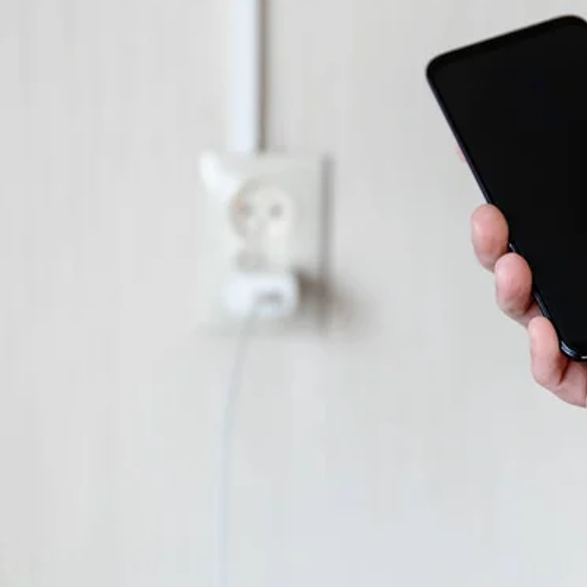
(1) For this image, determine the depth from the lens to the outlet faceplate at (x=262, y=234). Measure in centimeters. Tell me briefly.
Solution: Depth: 118.2 cm.
